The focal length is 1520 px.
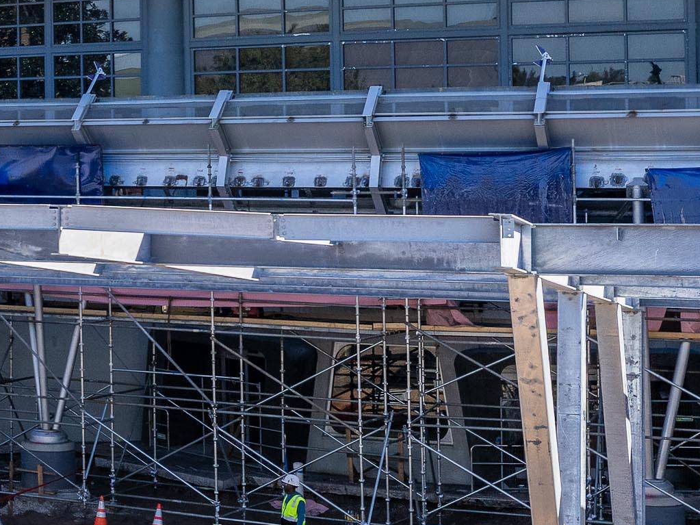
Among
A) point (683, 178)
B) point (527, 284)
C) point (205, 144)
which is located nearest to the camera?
point (527, 284)

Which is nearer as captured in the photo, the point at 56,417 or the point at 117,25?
the point at 56,417

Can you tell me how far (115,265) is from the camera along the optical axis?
56.9 ft

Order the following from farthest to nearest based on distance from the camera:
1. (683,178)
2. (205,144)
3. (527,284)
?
1. (205,144)
2. (683,178)
3. (527,284)

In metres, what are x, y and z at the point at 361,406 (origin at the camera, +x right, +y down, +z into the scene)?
(0.18, 2.25, 23.75)

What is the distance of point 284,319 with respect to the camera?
941 inches

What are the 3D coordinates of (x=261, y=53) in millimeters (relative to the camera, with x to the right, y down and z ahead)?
(-1877, -4399, 31944)

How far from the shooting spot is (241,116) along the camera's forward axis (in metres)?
26.5

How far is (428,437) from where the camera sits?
25743 millimetres

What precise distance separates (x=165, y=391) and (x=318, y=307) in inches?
223

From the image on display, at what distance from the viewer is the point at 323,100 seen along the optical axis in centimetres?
2616

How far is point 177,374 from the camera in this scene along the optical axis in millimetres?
23913

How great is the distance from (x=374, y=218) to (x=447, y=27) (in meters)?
17.8

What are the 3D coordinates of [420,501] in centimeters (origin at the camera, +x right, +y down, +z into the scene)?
(112, 381, 2427)

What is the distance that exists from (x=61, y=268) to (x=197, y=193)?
32.1ft

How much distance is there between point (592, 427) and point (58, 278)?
8198mm

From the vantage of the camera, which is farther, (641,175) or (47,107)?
(47,107)

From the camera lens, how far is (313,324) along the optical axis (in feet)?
74.9

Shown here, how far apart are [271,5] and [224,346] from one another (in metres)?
10.4

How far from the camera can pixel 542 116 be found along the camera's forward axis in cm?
2362

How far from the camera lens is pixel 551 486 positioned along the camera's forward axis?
1352cm

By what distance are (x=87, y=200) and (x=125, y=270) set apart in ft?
25.5
